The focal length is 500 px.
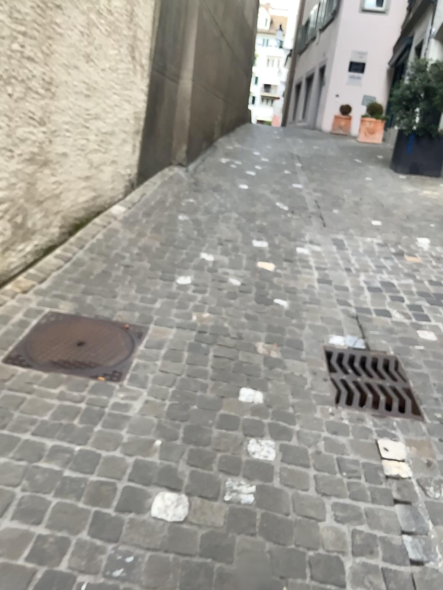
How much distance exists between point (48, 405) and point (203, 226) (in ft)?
7.89

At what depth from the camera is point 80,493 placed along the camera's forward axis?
148 cm

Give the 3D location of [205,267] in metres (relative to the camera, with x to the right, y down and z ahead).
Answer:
(-0.10, -0.14, 3.25)

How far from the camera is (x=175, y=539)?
1.39 m

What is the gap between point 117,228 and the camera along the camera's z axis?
364 cm

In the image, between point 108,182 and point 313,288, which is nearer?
point 313,288

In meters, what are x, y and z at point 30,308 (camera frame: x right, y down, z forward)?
(-0.95, 0.10, 2.49)

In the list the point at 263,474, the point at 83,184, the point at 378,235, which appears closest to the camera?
the point at 263,474

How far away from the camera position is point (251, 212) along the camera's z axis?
179 inches

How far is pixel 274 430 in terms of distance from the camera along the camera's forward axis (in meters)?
1.87

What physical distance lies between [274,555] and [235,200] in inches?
149

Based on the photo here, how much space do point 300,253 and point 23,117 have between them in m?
2.10

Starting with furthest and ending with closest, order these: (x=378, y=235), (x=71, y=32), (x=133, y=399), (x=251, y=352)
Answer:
(x=378, y=235) > (x=71, y=32) > (x=251, y=352) > (x=133, y=399)

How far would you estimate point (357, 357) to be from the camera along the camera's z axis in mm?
2512

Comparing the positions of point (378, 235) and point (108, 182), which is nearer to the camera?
point (108, 182)

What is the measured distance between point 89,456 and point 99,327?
34.4 inches

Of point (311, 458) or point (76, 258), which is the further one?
point (76, 258)

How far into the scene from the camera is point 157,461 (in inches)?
64.7

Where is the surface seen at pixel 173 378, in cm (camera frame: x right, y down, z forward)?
(-20, 38, 210)

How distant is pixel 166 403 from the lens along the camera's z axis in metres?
1.93

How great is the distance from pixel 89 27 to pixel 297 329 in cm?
229

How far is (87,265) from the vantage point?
119 inches

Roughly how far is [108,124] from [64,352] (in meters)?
2.15
